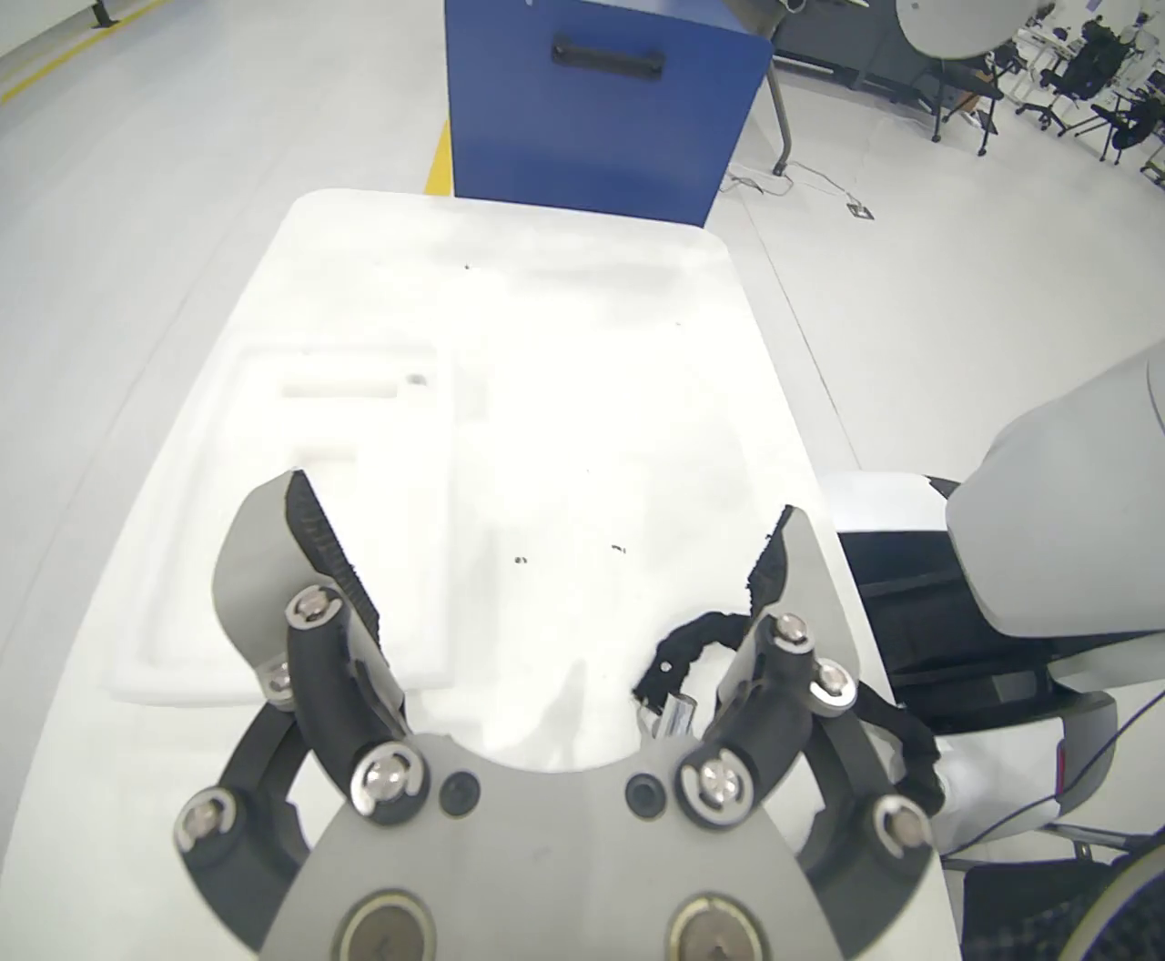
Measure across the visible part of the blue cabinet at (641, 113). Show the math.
Actual size ≈ 40.8 cm
Edge pixels: (450, 113), (749, 113)
Apparent size = 749 - 450 = 299 px
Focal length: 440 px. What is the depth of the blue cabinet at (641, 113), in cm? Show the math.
Depth = focal length · actual size / apparent size = 440 · 40.8 / 299 = 60.0 cm
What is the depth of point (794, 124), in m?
2.595
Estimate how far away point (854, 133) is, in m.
2.677
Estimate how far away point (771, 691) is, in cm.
7.4
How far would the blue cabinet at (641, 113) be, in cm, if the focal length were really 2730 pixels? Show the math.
Depth = focal length · actual size / apparent size = 2730 · 40.8 / 299 = 372.5 cm
